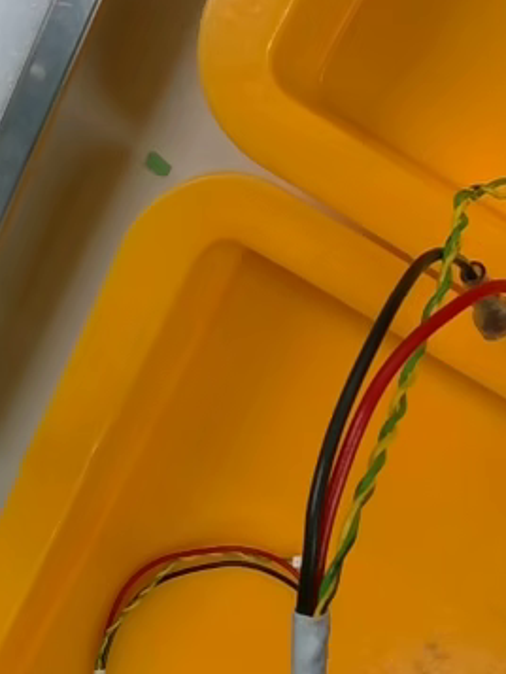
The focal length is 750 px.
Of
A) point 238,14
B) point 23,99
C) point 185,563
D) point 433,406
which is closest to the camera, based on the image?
point 238,14

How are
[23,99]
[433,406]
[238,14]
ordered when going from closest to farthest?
[238,14], [23,99], [433,406]

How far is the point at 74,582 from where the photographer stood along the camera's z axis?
271 millimetres

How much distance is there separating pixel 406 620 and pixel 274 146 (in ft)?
0.578

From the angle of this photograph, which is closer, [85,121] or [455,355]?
[455,355]

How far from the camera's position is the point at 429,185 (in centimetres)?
16.3

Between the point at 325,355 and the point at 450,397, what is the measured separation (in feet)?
0.139

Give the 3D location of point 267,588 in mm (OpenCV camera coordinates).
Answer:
(5, 90, 260)

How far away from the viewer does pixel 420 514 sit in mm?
246

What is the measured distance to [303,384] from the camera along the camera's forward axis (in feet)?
0.796

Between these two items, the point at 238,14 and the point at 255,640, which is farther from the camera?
the point at 255,640

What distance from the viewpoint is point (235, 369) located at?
0.803 ft

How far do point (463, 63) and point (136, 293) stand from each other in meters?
0.116

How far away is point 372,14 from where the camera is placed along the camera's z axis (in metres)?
0.216

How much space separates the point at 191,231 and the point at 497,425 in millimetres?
125

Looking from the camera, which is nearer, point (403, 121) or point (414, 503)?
point (403, 121)

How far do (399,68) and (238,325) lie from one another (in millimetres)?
89

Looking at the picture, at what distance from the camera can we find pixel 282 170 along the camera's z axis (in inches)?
6.50

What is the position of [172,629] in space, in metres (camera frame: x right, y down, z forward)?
(-0.030, 0.108, 0.269)

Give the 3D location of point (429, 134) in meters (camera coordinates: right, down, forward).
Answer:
(0.052, -0.059, 0.221)

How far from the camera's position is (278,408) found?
24.6 centimetres

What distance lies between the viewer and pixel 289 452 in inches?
9.77
